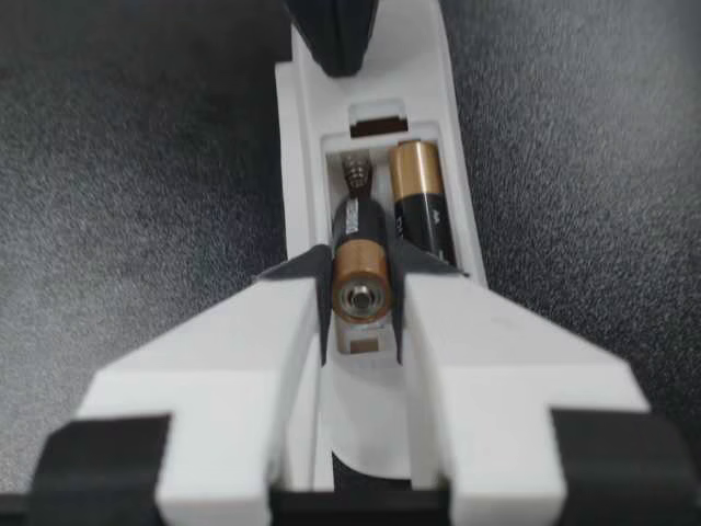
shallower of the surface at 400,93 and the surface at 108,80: The surface at 400,93
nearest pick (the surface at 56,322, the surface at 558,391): The surface at 558,391
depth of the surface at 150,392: 67 millimetres
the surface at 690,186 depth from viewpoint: 202 millimetres
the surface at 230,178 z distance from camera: 216 millimetres
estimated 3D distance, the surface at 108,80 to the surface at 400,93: 105 millimetres
